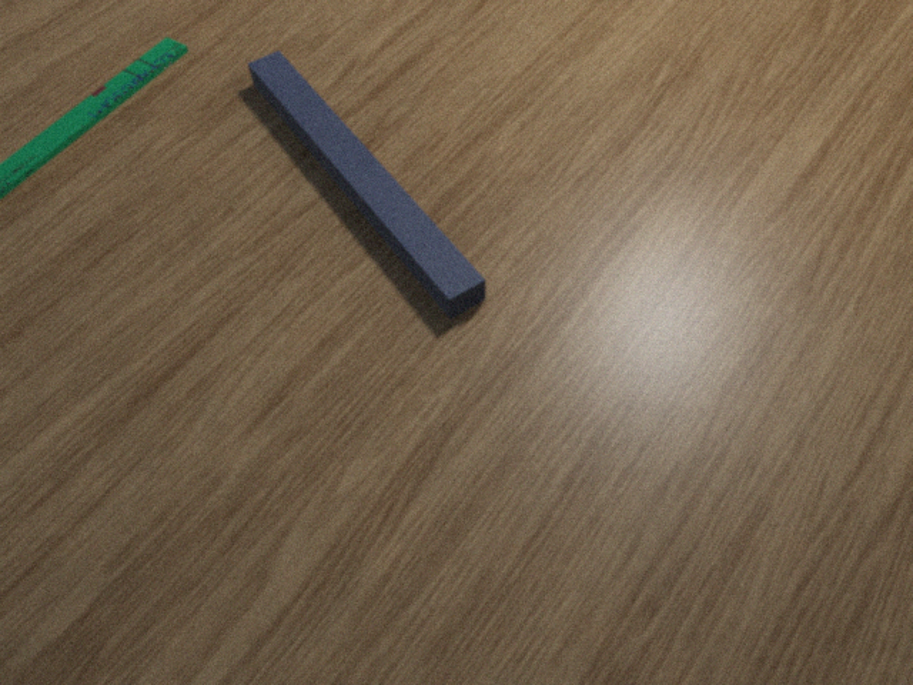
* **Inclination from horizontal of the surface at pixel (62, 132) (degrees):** 1
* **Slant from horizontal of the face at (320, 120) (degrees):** 0
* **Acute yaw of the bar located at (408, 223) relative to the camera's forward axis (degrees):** 31
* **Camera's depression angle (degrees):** 55
